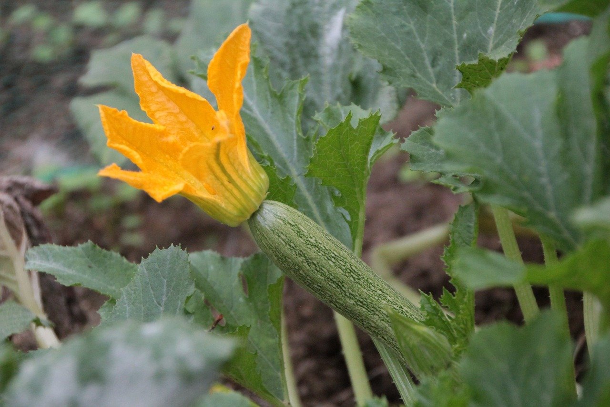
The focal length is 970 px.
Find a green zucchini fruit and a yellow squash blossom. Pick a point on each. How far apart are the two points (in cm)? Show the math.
Green zucchini fruit: at (329, 270), depth ≈ 63.9 cm
Yellow squash blossom: at (192, 137), depth ≈ 63.7 cm
Difference across the image ≈ 12.5 cm
Depth difference = 63.9 - 63.7 = 0.2 cm
Total distance = √(difference across the image² + depth difference²) = √(12.5² + 0.2²) = 12.5 cm
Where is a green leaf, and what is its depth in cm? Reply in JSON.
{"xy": [529, 145], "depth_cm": 53.1}
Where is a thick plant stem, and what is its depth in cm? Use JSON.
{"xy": [558, 300], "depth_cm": 64.8}
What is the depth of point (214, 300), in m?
0.742
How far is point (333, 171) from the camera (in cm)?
68.2
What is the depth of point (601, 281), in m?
0.492
